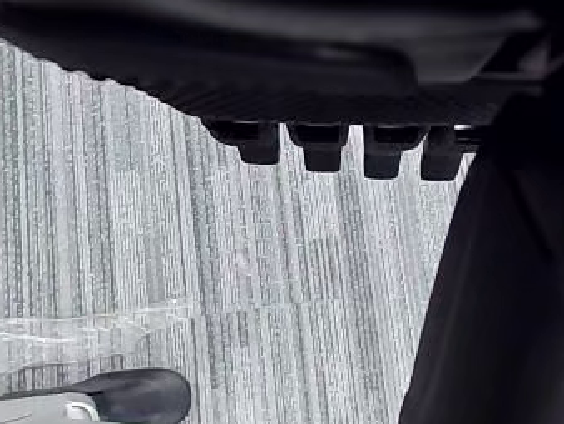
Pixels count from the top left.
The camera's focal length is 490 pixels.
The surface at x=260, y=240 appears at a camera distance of 63.2 cm.
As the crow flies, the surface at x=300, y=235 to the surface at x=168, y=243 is 15.8 cm.
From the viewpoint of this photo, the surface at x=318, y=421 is 61.9 cm away.
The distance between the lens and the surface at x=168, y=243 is 61.9 cm.
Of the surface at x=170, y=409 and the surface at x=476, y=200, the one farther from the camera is the surface at x=170, y=409.
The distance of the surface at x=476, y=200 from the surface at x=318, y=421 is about 61.8 cm.
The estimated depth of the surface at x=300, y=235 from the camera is 64.3 cm.
